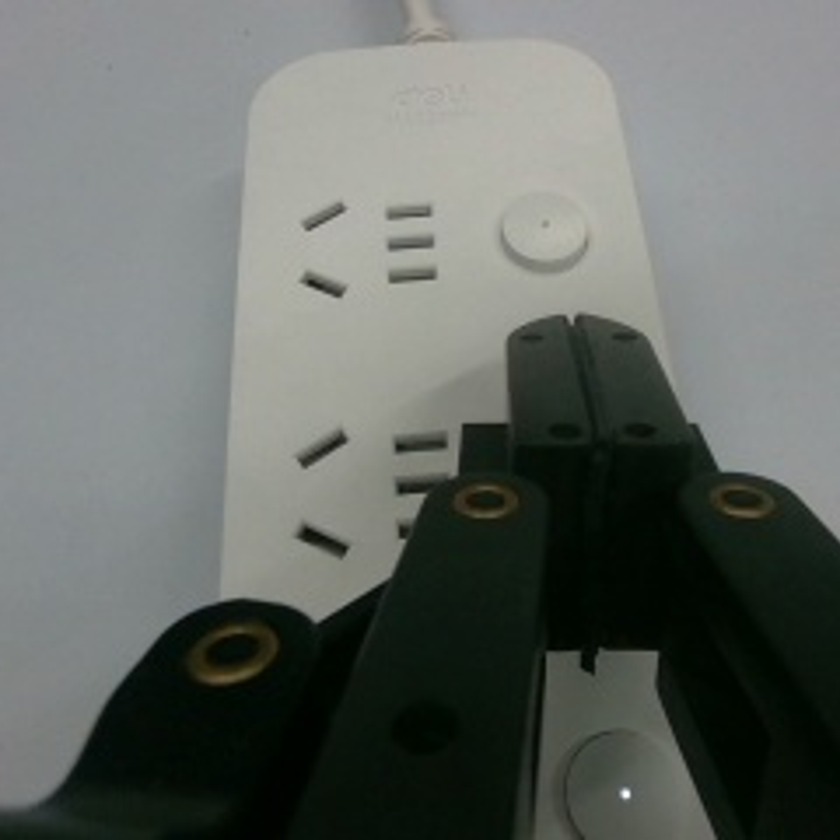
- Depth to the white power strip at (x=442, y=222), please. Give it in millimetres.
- 132 mm.
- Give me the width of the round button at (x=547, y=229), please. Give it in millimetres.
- 14 mm.
